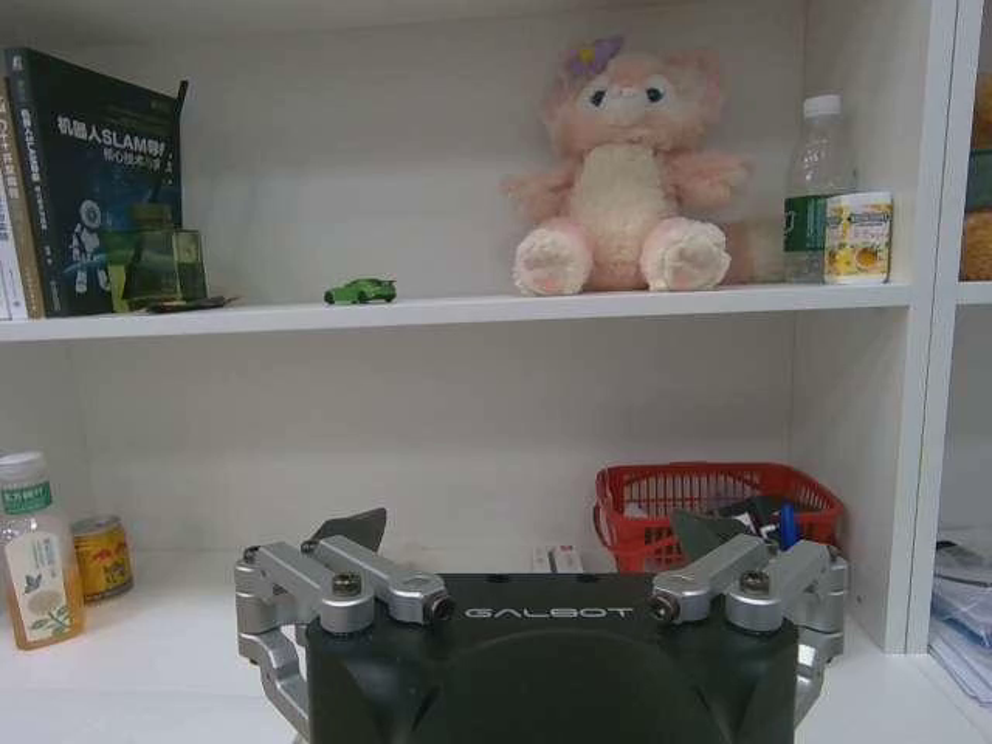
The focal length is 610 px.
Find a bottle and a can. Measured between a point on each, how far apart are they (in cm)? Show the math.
Bottle: pixel (39, 566), depth ≈ 63.0 cm
Can: pixel (101, 551), depth ≈ 71.6 cm
Offset across the image ≈ 1.2 cm
Depth offset = 71.6 - 63.0 = 8.6 cm
Straight-line distance = √(offset across the image² + depth offset²) = √(1.2² + 8.6²) = 8.7 cm
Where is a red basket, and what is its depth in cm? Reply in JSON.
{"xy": [693, 487], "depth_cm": 78.7}
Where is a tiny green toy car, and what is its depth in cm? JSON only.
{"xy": [360, 290], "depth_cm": 60.0}
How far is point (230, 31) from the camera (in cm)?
71.8
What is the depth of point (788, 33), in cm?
69.6
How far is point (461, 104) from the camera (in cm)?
73.5
